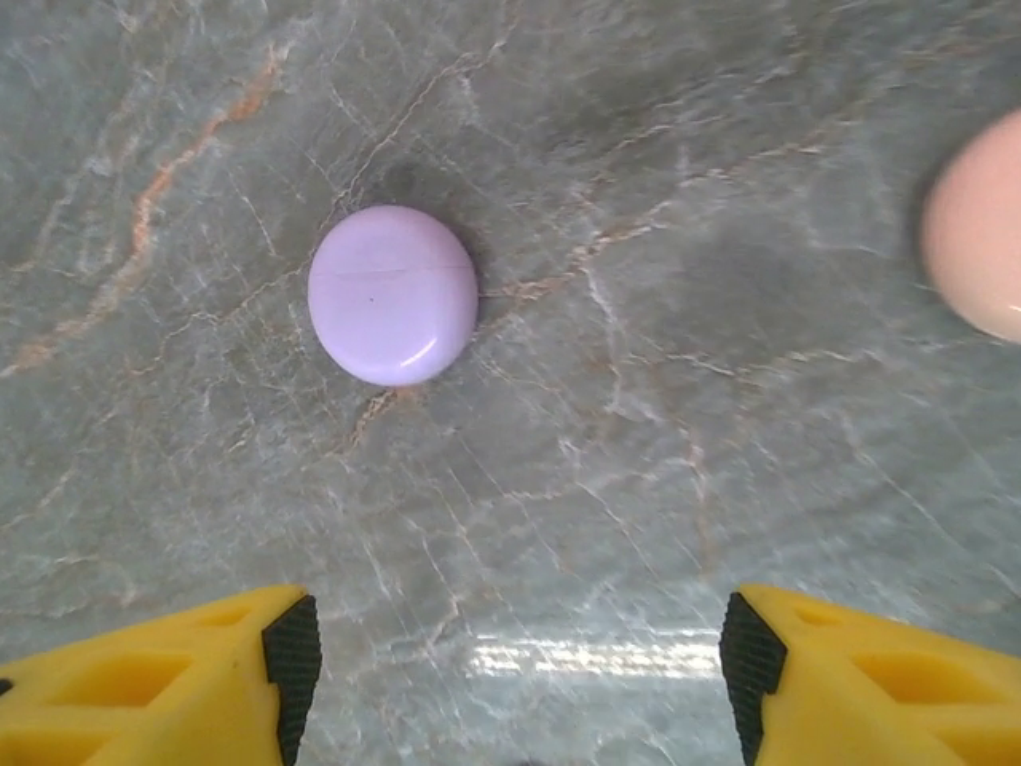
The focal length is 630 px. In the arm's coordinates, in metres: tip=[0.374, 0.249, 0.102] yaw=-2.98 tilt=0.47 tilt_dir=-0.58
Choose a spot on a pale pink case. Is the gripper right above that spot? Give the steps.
Pale pink case: pixel (977, 246)
Spot straight below the gripper: (626, 467)
Offset right in the image ≈ 0.072 m
Offset up in the image ≈ 0.056 m
Image right, in the arm's axes = (cos(yaw), sin(yaw)) = (cos(-2.98), sin(-2.98)) = (-0.987, -0.161)
Image up, in the arm's axes = (-sin(yaw), cos(yaw)) = (0.161, -0.987)
Move = offset right × image right + offset up × image up = 0.072 × (-0.987, -0.161) + 0.056 × (0.161, -0.987) = (-0.062, -0.067) m
New position = tip + move = (0.374, 0.249) + (-0.062, -0.067) = (0.312, 0.182) m
Distance to move = √((-0.062)² + (-0.067)²) = 0.091 m
Lined up (within 0.02 m)? 0.091 ≥ 0.02, so no
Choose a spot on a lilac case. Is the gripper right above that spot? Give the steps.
Lilac case: pixel (394, 294)
Spot straight below the gripper: (626, 467)
Offset right in the image ≈ -0.058 m
Offset up in the image ≈ 0.047 m
Image right, in the arm's axes = (cos(yaw), sin(yaw)) = (cos(-2.98), sin(-2.98)) = (-0.987, -0.161)
Image up, in the arm's axes = (-sin(yaw), cos(yaw)) = (0.161, -0.987)
Move = offset right × image right + offset up × image up = -0.058 × (-0.987, -0.161) + 0.047 × (0.161, -0.987) = (0.065, -0.037) m
New position = tip + move = (0.374, 0.249) + (0.065, -0.037) = (0.439, 0.212) m
Distance to move = √(0.065² + (-0.037)²) = 0.075 m
Lined up (within 0.02 m)? 0.075 ≥ 0.02, so no
